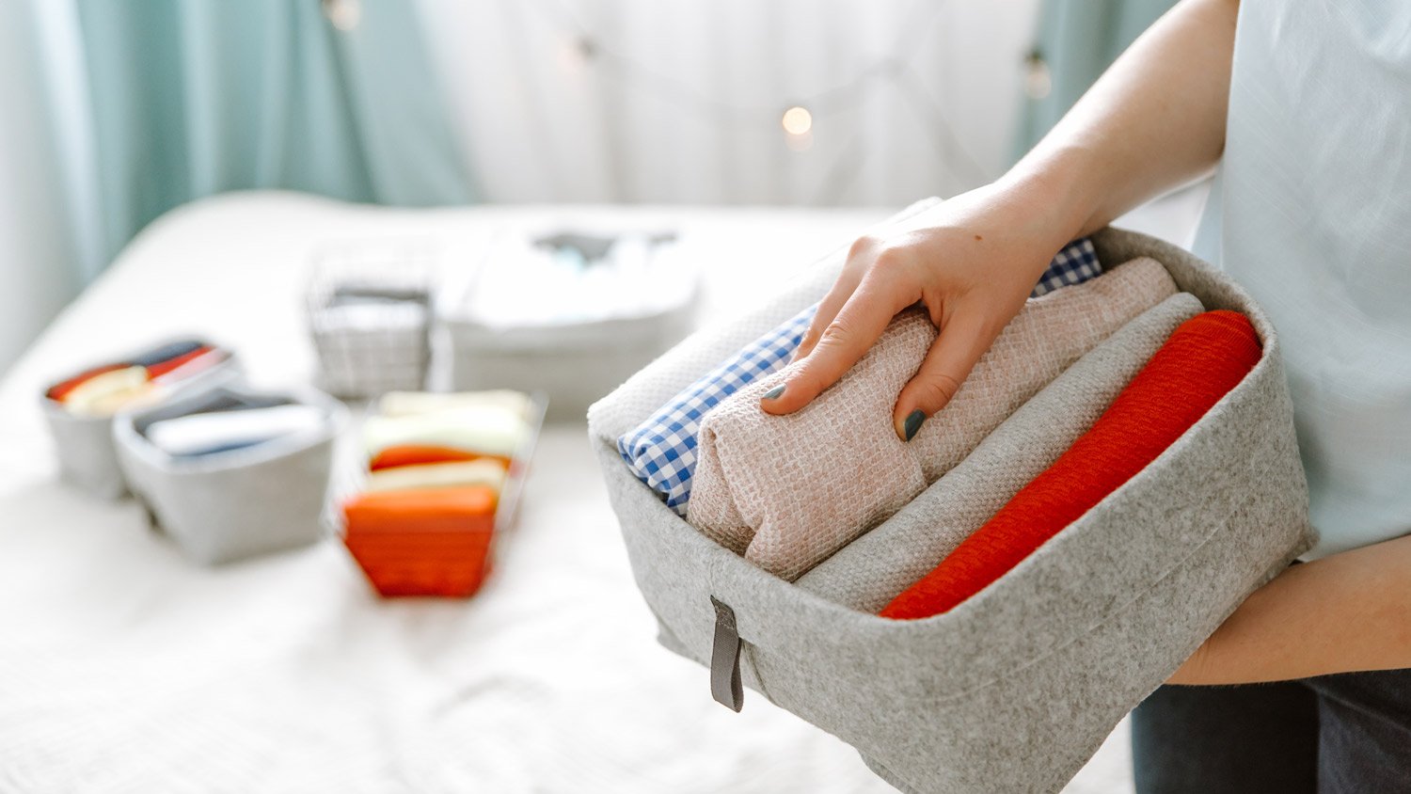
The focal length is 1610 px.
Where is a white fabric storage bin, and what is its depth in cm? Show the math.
Position in the image: (566, 312)
Endpoints: (436, 349), (696, 276)
Size in the image = √((696 - 436)² + (349 - 276)²) = 270 px
Actual size ≈ 26.2 cm
Distance from the camera = focal length · actual size / size in the image = 1610 · 26.2 / 270 = 156.2 cm
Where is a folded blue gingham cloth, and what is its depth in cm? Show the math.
Position in the image: (750, 364)
Endpoints: (623, 452), (1088, 242)
Size in the image = √((1088 - 623)² + (452 - 242)²) = 510 px
Actual size ≈ 31.1 cm
Distance from the camera = focal length · actual size / size in the image = 1610 · 31.1 / 510 = 98.2 cm
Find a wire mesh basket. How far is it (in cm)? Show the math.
Position in the image: (372, 316)
Endpoints: (363, 398), (380, 240)
Size in the image = √((380 - 363)² + (398 - 240)²) = 159 px
Actual size ≈ 16.0 cm
Distance from the camera = focal length · actual size / size in the image = 1610 · 16.0 / 159 = 162.0 cm
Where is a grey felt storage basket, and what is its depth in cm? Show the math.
Position in the image: (234, 480)
Endpoints: (127, 480), (327, 480)
Size in the image = 327 - 127 = 200 px
Actual size ≈ 17.4 cm
Distance from the camera = focal length · actual size / size in the image = 1610 · 17.4 / 200 = 140.1 cm
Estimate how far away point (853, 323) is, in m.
0.948
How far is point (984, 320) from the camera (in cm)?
97.2
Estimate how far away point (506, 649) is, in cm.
129.6
